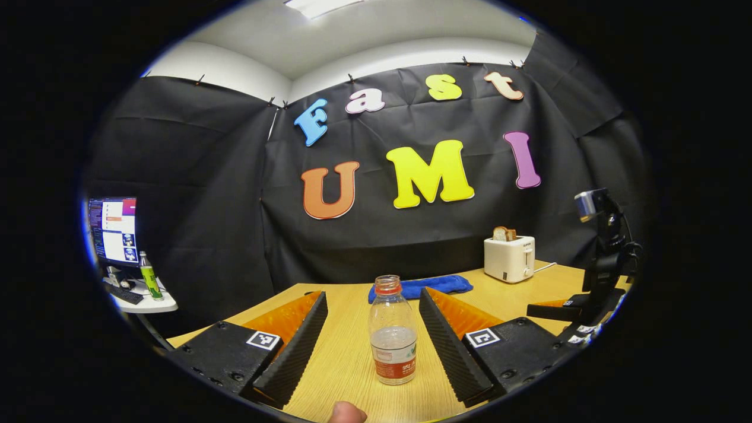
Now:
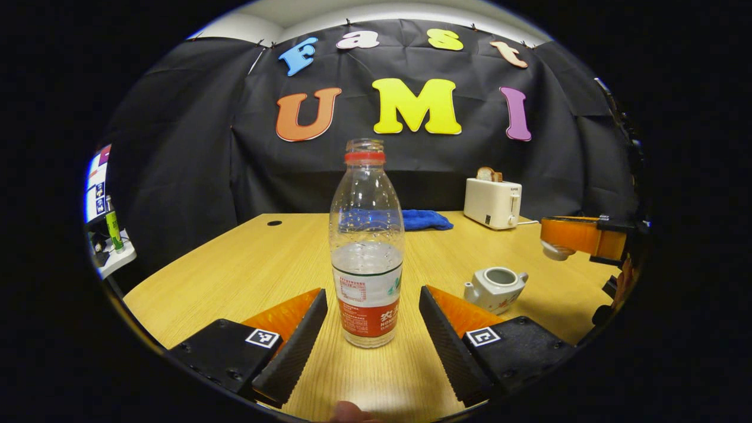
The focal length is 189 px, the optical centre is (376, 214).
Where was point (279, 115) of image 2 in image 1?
[305, 192]
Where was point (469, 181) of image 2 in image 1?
[486, 242]
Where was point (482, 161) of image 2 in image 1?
[496, 219]
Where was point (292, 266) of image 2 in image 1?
[333, 336]
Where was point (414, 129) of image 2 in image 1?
[431, 200]
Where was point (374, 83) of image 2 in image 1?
[388, 155]
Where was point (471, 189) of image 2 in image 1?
[488, 249]
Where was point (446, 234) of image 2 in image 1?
[467, 296]
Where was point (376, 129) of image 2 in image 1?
[396, 204]
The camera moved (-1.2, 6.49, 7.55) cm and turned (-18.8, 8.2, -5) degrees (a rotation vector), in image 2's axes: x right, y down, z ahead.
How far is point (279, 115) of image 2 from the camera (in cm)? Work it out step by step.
Match in image 1: (305, 192)
Lens distortion: too large to triangulate
Depth by eye ≈ 60.0 cm
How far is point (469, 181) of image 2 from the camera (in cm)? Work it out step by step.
Match in image 1: (486, 242)
Lens distortion: too large to triangulate
Depth by eye ≈ 58.9 cm
